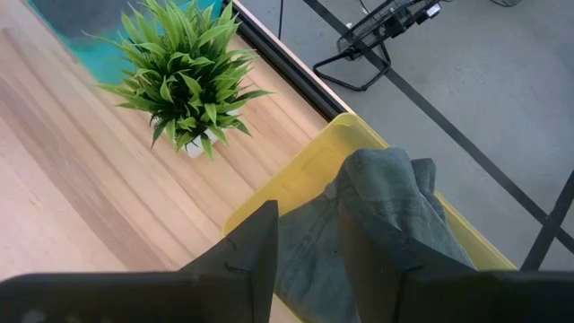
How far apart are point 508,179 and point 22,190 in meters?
1.88

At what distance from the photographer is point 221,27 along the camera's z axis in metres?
0.20

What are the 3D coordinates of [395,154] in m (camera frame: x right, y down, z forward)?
(0.094, -0.007, 0.250)

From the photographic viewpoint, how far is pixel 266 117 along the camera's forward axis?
0.36 metres

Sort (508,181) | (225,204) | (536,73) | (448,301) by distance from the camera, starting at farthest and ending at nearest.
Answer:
(536,73) > (508,181) > (225,204) > (448,301)

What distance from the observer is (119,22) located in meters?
0.30

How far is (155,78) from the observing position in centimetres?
22.0

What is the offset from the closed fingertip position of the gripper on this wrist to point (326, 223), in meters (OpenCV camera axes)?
(0.030, 0.042, 0.181)

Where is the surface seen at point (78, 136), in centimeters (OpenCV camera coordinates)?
(-22.2, -2.8, 30.9)

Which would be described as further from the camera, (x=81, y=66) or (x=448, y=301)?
(x=81, y=66)

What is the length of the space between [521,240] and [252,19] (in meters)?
1.66

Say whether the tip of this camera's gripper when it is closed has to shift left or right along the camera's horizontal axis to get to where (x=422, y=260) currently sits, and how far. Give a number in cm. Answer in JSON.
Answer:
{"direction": "right", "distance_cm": 2.0}

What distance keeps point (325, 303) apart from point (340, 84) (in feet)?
4.46

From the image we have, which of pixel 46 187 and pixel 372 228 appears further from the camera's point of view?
pixel 46 187

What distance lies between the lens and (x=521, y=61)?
73.78 inches

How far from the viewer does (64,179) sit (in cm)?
29.2

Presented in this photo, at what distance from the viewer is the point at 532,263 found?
1364 millimetres

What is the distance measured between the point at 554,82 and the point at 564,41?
43.8cm

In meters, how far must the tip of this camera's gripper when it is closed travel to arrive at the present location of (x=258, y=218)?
0.03

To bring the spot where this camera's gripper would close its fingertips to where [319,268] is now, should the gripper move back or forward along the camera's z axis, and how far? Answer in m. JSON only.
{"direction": "forward", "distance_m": 0.164}

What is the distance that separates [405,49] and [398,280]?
187.7 centimetres

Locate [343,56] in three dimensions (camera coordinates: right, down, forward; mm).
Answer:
(303, -551, 1493)

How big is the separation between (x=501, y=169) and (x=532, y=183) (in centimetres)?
18.8

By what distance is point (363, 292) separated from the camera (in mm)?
84

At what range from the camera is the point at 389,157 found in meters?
0.25

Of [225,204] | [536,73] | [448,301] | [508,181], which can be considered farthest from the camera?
[536,73]

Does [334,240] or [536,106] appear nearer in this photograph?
[334,240]
